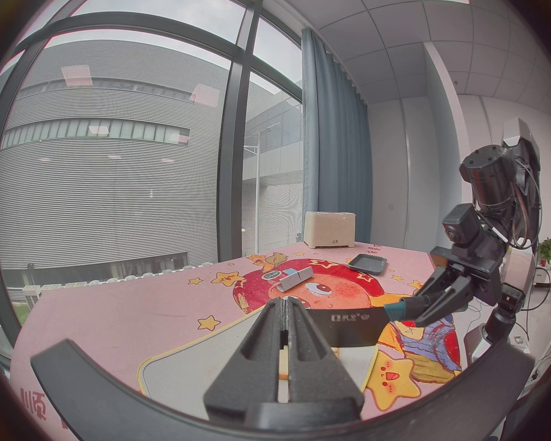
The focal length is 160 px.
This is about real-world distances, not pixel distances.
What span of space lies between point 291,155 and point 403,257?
1.115 meters

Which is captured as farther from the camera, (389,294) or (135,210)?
(135,210)

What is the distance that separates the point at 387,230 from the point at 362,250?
7.247 feet

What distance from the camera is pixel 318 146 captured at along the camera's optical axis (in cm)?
109.7

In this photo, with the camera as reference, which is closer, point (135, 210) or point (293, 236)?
point (135, 210)

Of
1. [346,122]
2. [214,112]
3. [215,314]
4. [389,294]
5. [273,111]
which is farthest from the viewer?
[346,122]

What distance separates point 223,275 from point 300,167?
1.191 metres

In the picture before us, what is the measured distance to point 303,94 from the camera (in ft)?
3.626

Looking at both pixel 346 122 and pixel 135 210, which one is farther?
pixel 346 122

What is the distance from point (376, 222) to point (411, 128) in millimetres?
1751

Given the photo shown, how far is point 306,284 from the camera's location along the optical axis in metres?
0.366

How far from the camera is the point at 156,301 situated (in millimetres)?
243

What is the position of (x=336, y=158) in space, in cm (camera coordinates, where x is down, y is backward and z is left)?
(-48.3, -113.3, -47.3)

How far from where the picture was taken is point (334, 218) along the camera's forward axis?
68.3 cm

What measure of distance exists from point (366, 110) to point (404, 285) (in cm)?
323.9

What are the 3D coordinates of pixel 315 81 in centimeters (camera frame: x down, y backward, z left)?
(-119.2, -104.7, -34.1)

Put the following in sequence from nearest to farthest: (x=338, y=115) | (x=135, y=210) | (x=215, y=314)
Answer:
(x=215, y=314)
(x=135, y=210)
(x=338, y=115)

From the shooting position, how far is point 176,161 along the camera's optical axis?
0.715 m

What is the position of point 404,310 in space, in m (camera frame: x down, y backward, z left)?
(0.094, -0.119, -0.133)

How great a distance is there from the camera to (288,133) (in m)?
1.244

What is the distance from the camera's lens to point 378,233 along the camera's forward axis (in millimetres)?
2399

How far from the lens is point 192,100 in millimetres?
702

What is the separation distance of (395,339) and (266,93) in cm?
149.9
